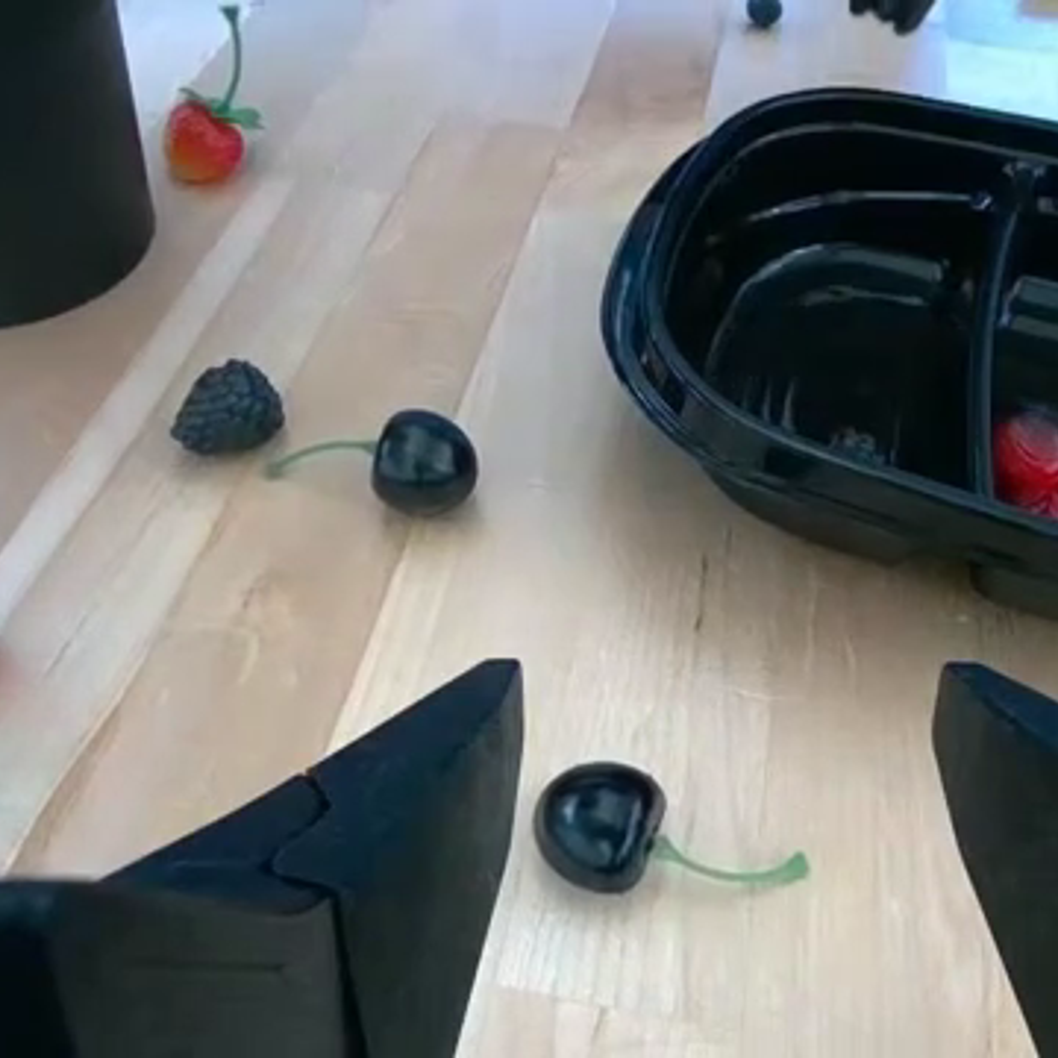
[request] Determine the physical width of the blackberry at pixel (233, 407). Report lengths in mm. Format: JSON
[reply] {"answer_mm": 26}
[request] closer to camera: the blackberry at pixel (233, 407) or the dark cherry at pixel (598, 824)? Format: JSON
[reply] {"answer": "dark cherry"}
[request] Determine the distance from the dark cherry at pixel (598, 824) to the blackberry at pixel (233, 407). Report lengths in mm. Format: JSON
[reply] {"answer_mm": 141}
